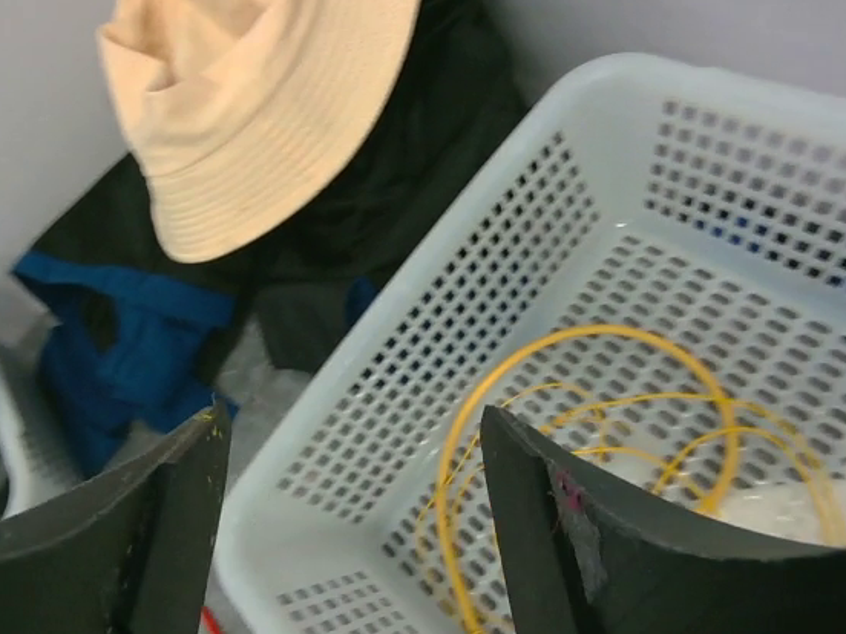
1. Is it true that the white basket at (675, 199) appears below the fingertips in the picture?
no
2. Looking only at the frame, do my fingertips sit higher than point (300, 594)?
yes
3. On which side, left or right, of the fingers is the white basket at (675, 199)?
right
